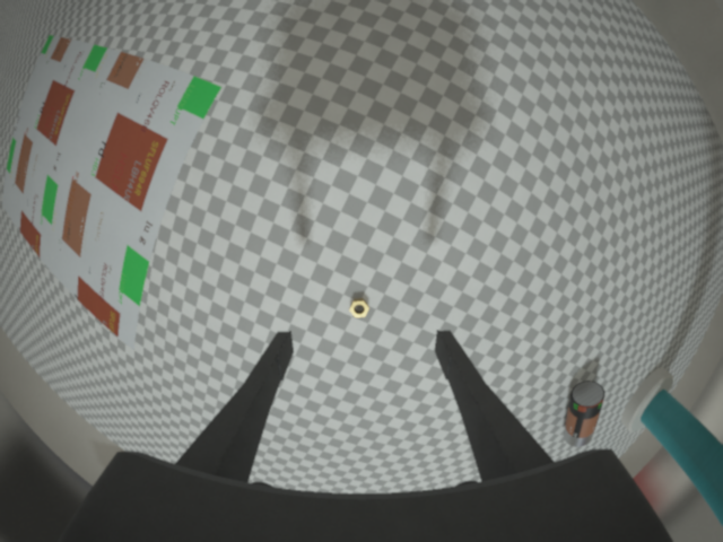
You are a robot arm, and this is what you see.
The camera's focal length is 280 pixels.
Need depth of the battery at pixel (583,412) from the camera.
About 16.5 centimeters.
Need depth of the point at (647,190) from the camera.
About 14.0 centimeters.
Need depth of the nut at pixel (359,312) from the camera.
About 16.4 centimeters.
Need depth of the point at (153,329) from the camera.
About 17.1 centimeters.
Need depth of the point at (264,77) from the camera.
About 12.7 centimeters.
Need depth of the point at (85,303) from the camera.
About 16.6 centimeters.
